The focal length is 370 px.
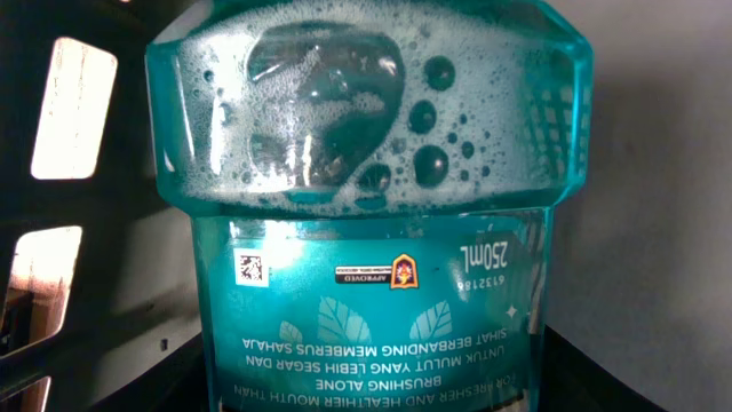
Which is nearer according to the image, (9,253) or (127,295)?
(9,253)

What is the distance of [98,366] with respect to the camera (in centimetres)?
9.1

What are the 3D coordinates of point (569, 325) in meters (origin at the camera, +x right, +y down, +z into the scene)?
(0.053, 0.031, 0.097)

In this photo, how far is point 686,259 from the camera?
9.3 cm

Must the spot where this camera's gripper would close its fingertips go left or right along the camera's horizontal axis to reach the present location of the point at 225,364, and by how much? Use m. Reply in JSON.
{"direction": "left", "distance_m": 0.023}

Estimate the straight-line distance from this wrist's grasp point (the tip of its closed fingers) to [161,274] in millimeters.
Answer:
55

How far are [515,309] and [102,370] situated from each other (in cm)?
9.9

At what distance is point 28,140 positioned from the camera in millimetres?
62

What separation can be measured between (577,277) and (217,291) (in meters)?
0.09

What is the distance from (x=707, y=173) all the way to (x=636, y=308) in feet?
0.12

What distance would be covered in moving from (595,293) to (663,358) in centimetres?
2.6

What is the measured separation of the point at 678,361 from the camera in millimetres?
96

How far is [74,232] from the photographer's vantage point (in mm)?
76

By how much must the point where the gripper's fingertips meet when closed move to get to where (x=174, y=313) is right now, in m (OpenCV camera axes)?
(-0.051, -0.005, 0.004)

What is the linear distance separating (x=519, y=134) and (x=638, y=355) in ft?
0.26

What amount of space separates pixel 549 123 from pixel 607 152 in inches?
1.67

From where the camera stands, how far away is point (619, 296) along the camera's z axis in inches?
3.74

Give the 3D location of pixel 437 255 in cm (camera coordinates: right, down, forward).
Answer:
(1.0, 0.7, 5.5)

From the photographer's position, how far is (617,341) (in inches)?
3.80

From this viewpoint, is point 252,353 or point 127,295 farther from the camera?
point 127,295

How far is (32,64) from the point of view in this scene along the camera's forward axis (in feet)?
0.19

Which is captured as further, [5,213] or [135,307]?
[135,307]

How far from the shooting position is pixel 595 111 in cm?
9.0

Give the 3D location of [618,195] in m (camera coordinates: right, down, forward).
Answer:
(0.062, -0.003, 0.092)
